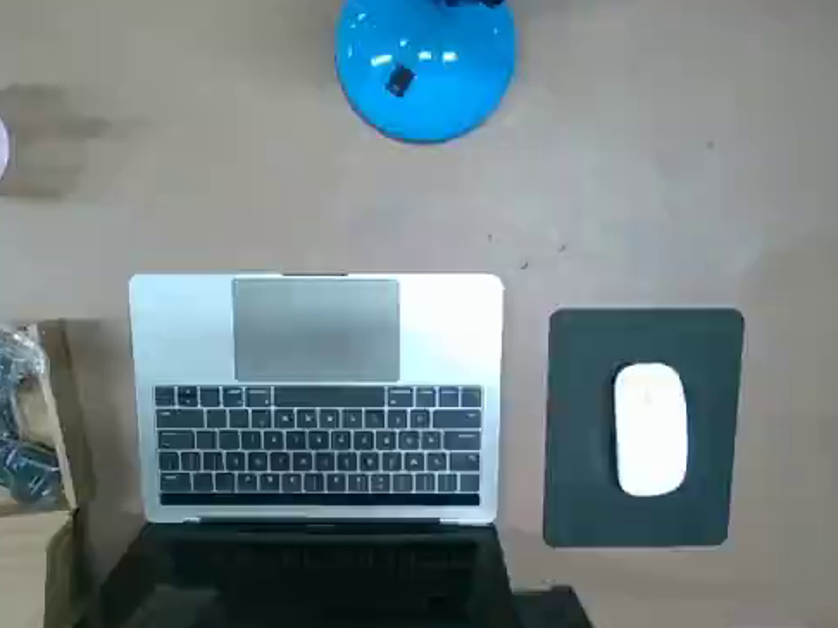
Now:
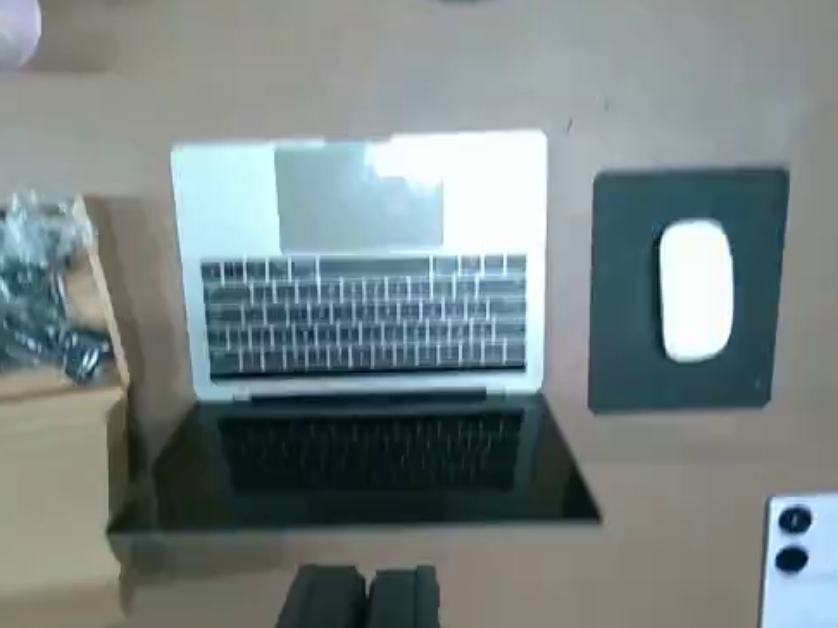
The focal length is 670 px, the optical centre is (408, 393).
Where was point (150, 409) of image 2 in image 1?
[102, 528]
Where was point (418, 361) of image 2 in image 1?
[371, 490]
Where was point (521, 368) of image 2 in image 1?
[475, 500]
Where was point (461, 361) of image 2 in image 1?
[414, 492]
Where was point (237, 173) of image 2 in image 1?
[194, 302]
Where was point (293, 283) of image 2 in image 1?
[247, 411]
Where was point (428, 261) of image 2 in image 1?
[383, 393]
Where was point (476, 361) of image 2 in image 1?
[430, 492]
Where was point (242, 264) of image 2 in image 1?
[196, 390]
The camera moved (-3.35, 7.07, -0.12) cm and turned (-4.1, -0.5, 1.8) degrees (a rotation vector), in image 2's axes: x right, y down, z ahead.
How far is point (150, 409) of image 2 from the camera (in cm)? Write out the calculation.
Match in image 1: (102, 528)
Lens distortion: small
Corrected for the turn = (102, 528) rotated by (4.1, 0.5, -1.8) degrees = (116, 488)
Parallax in y = 488 - 409 = 79 px
Pixels from centre = 488 - 393 = 95 px
Depth = (focal length · move down - pixels from centre · move ahead) / parallax = (670 · 7.07 - 95 · (-0.12)) / 79 = (4736.9 - (-11.4)) / 79 = 4748.3 / 79 = 60.1 cm
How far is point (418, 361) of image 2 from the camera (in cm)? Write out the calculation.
Match in image 1: (371, 490)
Lens distortion: small
Corrected for the turn = (371, 490) rotated by (4.1, 0.5, -1.8) degrees = (379, 442)
Parallax in y = 442 - 361 = 81 px
Pixels from centre = 442 - 393 = 49 px
Depth = (focal length · move down - pixels from centre · move ahead) / parallax = (670 · 7.07 - 49 · (-0.12)) / 81 = (4736.9 - (-5.88)) / 81 = 4742.78 / 81 = 58.6 cm
